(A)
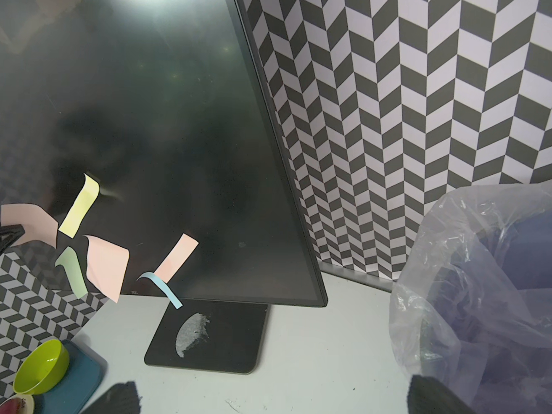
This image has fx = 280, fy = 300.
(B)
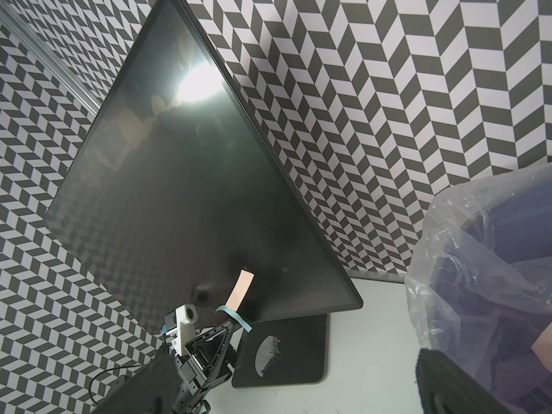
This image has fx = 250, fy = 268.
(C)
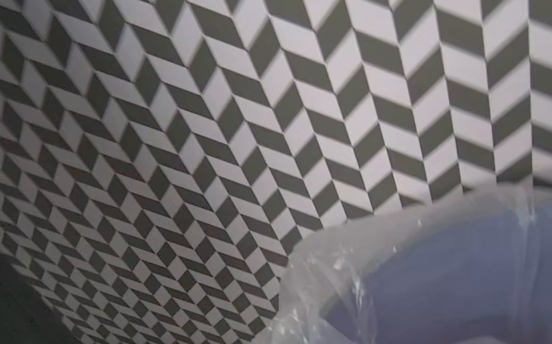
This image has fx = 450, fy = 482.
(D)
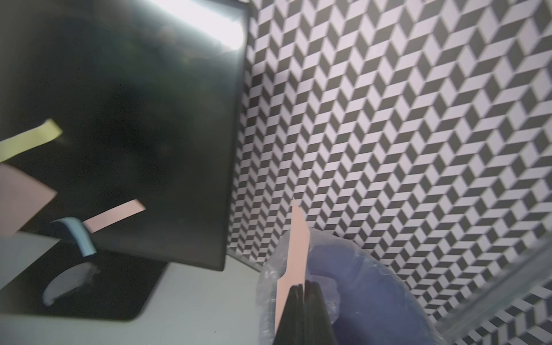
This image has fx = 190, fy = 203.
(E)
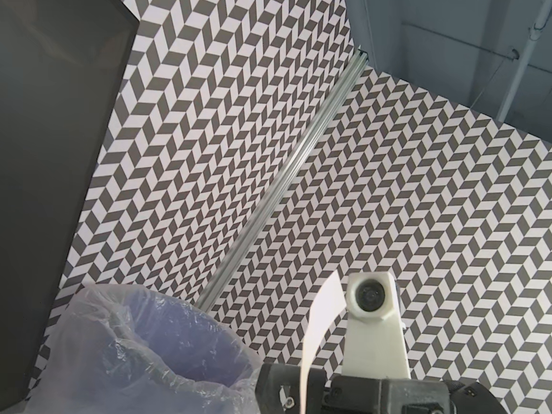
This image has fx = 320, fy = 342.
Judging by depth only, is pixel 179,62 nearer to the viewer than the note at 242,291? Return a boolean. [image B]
true
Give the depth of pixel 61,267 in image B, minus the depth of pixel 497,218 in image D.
293 millimetres
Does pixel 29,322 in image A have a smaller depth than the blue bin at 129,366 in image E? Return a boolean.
false
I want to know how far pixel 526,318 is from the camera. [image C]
around 241 millimetres
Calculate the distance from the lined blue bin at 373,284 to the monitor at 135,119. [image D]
around 452 millimetres
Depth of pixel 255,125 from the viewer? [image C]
around 359 millimetres
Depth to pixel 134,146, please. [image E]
around 529 millimetres
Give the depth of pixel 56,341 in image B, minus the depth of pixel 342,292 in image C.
387 millimetres
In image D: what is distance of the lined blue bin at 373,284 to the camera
around 360 millimetres
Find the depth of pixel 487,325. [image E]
around 643 millimetres
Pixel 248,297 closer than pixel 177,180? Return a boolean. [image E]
false
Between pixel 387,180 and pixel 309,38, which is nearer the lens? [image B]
pixel 309,38
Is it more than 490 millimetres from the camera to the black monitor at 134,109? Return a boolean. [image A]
false
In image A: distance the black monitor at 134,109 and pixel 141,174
around 61 millimetres
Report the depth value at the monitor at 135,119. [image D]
around 251 millimetres
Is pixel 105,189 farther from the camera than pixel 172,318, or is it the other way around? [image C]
pixel 172,318
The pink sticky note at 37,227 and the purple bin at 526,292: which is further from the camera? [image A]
the pink sticky note
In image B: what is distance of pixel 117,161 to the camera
around 334 millimetres
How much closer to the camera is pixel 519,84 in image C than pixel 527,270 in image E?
364 millimetres
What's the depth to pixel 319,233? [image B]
around 273 millimetres
